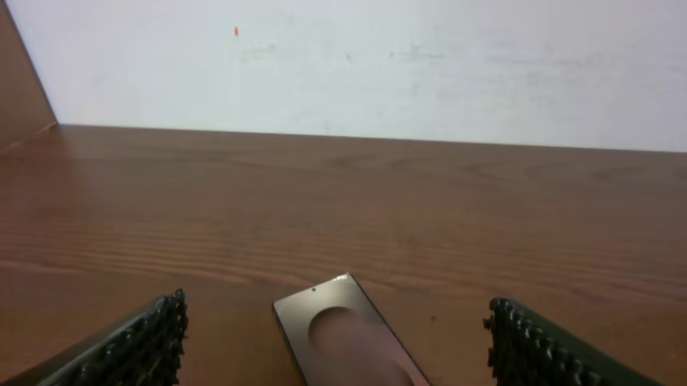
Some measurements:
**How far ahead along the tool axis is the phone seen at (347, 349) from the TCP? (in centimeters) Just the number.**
10.8

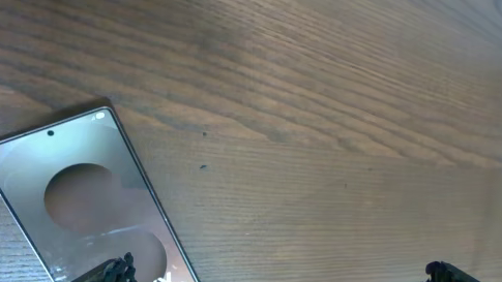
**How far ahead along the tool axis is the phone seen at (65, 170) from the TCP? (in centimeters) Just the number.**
11.7

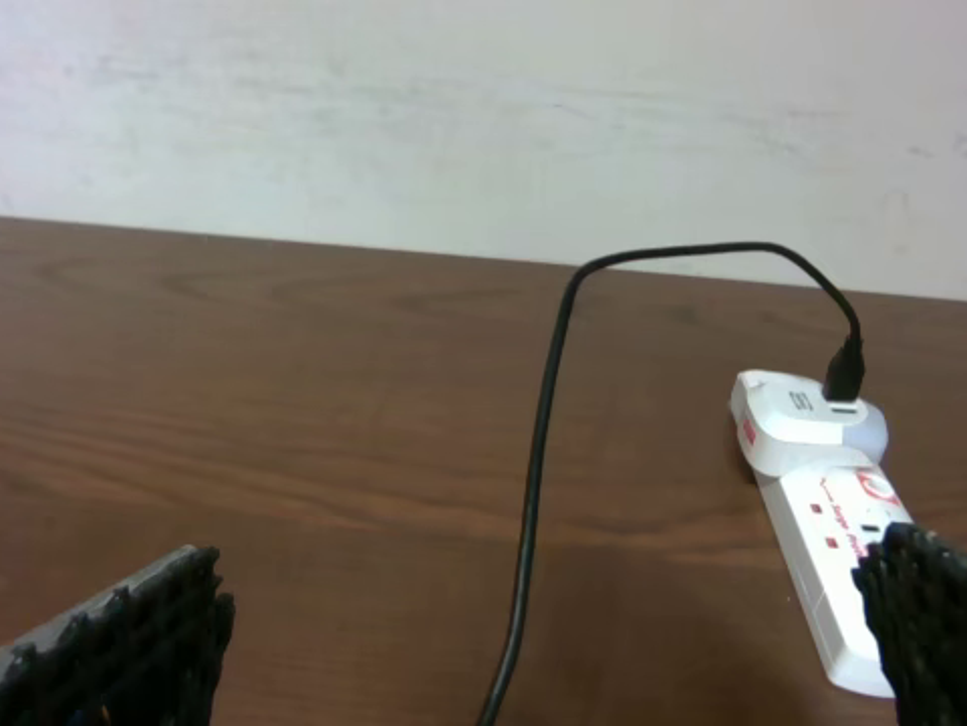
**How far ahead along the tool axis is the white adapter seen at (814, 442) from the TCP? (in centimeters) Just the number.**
20.3

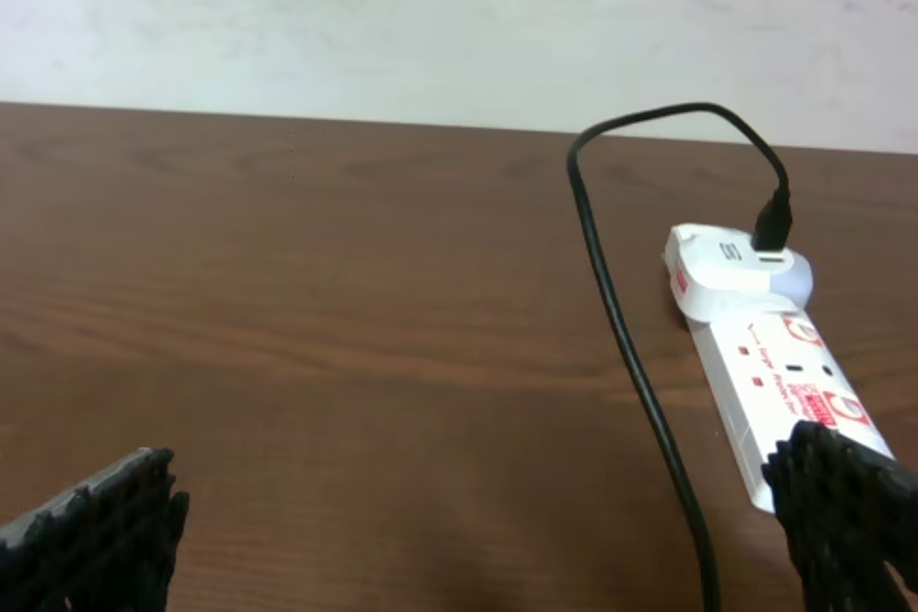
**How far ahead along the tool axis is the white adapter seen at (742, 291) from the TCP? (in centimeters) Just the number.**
21.6

